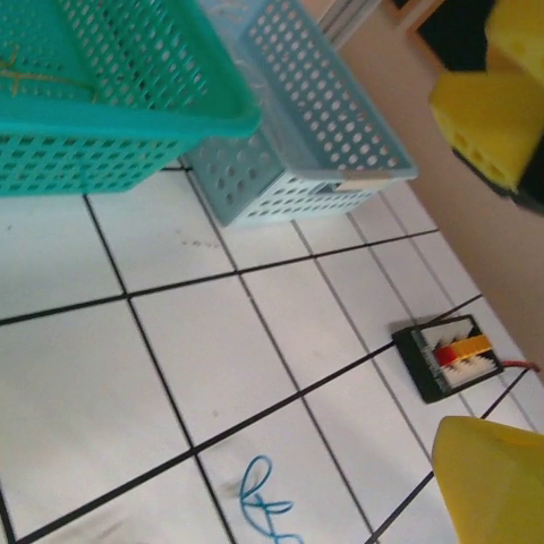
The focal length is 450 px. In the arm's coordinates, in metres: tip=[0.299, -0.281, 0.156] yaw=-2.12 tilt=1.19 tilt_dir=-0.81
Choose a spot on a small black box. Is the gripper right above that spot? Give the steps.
Small black box: pixel (447, 357)
Going straight down, the gripper lands at: (27, 526)
Error right in the image ≈ 0.330 m
Error up in the image ≈ 0.158 m
Image right, in the arm's axes = (cos(yaw), sin(yaw)) = (cos(-2.12), sin(-2.12)) = (-0.522, -0.853)
Image up, in the arm's axes = (-sin(yaw), cos(yaw)) = (0.853, -0.522)
Move = error right × image right + error up × image up = 0.330 × (-0.522, -0.853) + 0.158 × (0.853, -0.522) = (-0.037, -0.364) m
New position = tip + move = (0.299, -0.281) + (-0.037, -0.364) = (0.262, -0.645) m
Length of the move = √((-0.037)² + (-0.364)²) = 0.366 m
Lined up (within 0.02 m)? 0.366 ≥ 0.02, so no
